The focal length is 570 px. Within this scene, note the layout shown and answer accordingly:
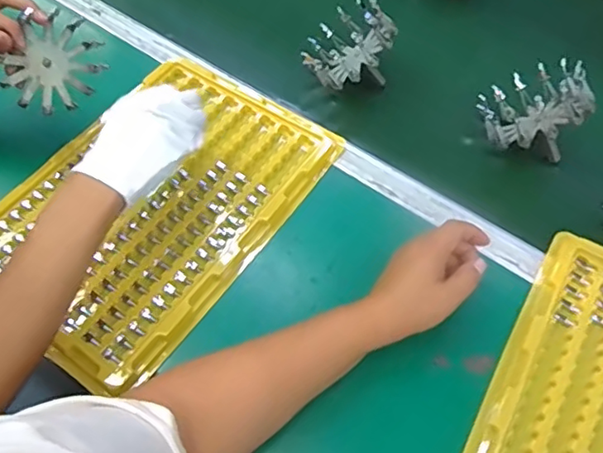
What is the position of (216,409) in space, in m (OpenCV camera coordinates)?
(-0.065, 0.139, 0.433)

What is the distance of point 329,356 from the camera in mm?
484

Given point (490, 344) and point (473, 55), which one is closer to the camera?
point (490, 344)

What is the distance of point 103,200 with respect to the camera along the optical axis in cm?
46.3

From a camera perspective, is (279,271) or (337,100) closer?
(279,271)

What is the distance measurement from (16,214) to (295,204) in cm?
30.1

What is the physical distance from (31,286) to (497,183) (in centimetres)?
52.0

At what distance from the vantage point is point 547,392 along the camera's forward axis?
52.0 centimetres

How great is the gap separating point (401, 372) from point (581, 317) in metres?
0.177

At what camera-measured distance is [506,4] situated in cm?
82.8

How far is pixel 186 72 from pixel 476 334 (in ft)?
1.476

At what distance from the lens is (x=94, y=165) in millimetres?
485

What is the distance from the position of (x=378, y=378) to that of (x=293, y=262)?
0.138 metres

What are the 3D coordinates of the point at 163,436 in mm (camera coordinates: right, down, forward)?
(-85, 129, 347)

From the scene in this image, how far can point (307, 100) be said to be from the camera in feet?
2.445

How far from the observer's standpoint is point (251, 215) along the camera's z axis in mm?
595

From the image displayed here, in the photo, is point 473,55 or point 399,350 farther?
point 473,55

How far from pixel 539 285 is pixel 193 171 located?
0.377 meters

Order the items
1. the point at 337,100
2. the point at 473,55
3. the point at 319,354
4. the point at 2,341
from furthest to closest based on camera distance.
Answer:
1. the point at 473,55
2. the point at 337,100
3. the point at 319,354
4. the point at 2,341

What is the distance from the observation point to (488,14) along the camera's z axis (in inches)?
33.05

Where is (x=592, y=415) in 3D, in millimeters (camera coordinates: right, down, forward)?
(241, 157, 509)

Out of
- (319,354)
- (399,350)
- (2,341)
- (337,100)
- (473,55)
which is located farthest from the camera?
(473,55)

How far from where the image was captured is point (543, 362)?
0.535m
